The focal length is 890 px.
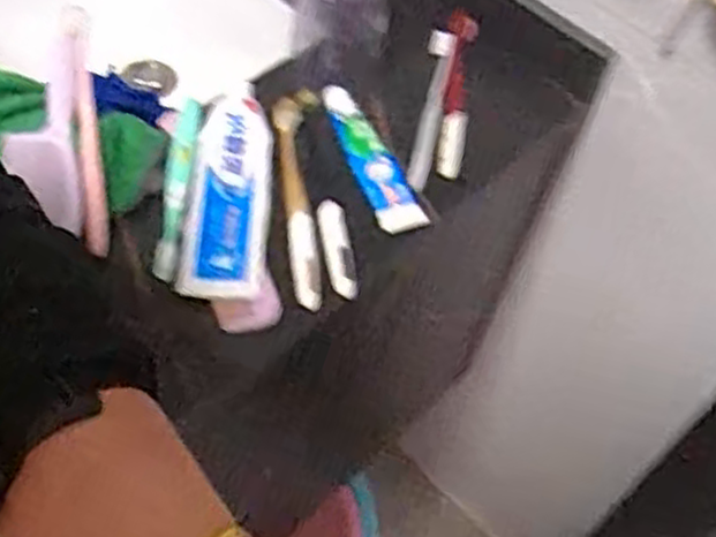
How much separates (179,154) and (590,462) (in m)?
0.53

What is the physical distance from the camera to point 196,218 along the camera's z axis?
0.61 meters

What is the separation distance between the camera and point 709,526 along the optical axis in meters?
0.80

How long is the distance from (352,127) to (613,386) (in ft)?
1.27

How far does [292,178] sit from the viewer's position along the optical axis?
0.63 meters

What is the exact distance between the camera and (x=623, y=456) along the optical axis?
0.88 meters

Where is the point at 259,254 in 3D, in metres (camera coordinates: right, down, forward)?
(-0.067, -0.010, 0.608)

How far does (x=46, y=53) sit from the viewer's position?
1.00 meters

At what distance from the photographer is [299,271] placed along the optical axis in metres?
0.59

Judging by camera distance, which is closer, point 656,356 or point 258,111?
point 258,111

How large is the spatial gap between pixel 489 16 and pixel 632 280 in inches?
10.56

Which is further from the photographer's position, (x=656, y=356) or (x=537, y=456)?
(x=537, y=456)

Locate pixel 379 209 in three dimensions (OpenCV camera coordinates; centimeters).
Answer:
(1.6, -4.2, 63.7)

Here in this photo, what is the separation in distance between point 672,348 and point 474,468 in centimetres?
27.7

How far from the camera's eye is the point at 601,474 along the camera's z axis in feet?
2.95

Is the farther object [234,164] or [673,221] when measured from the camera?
[673,221]

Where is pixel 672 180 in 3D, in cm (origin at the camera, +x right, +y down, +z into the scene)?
(25.4, -7.1, 72.6)

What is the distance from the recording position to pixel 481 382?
3.167 ft

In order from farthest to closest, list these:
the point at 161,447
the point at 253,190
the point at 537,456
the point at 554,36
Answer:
the point at 537,456 → the point at 554,36 → the point at 253,190 → the point at 161,447

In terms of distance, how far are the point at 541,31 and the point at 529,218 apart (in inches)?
7.58

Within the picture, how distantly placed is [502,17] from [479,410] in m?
0.43

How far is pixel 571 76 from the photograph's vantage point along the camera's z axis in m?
0.73

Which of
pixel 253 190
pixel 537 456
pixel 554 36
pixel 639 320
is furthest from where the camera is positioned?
pixel 537 456
